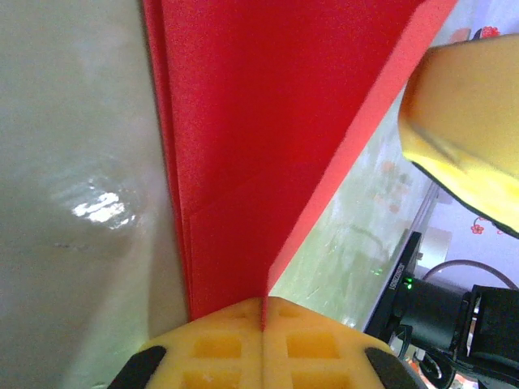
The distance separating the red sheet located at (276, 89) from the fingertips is 2.4in.
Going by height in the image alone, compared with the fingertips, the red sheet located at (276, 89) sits higher.
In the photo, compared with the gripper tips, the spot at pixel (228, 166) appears higher.
